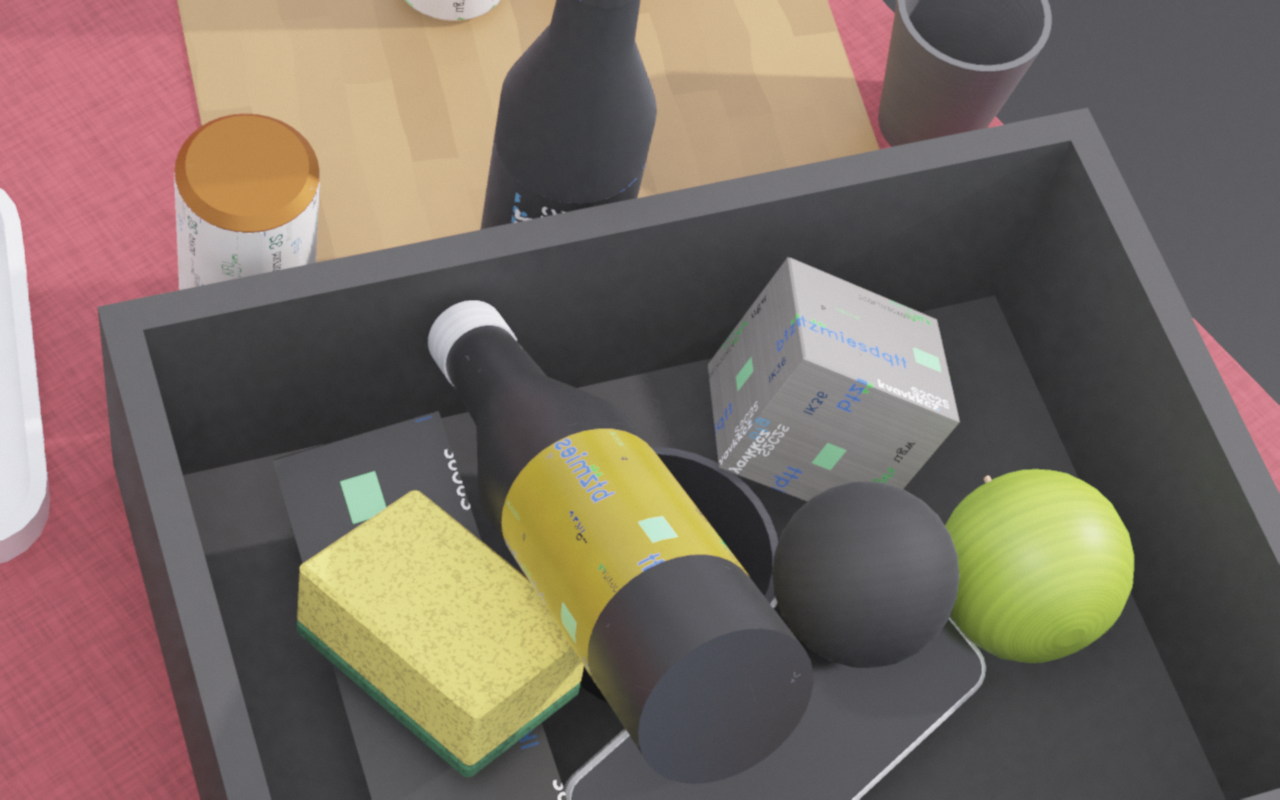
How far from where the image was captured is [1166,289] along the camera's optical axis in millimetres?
954

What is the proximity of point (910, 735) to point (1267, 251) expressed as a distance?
140.6cm

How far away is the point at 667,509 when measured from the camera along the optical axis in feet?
2.617

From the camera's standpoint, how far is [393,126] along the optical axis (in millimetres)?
1087

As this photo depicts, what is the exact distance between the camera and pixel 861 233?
99.5 centimetres

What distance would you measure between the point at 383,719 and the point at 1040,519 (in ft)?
0.811

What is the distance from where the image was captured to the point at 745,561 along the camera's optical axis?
94.2 centimetres

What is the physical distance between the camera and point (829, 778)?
2.972ft

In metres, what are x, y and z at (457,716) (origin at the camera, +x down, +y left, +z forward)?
(0.104, 0.060, 0.811)

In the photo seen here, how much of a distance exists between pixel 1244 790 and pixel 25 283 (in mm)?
527

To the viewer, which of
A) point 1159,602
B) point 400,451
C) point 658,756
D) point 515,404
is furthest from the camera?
point 1159,602

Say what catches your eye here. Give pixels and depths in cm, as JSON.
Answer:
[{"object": "bottle", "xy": [624, 562], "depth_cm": 77.8}, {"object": "ball", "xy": [865, 574], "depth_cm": 85.0}]

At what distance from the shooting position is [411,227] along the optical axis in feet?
3.484

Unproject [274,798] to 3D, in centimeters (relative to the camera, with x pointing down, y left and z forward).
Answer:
(15.0, 13.7, 92.5)

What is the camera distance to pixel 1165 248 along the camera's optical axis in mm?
2202

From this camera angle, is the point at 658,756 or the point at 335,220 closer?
the point at 658,756

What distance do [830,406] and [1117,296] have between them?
0.140 m

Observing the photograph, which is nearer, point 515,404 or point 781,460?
point 515,404
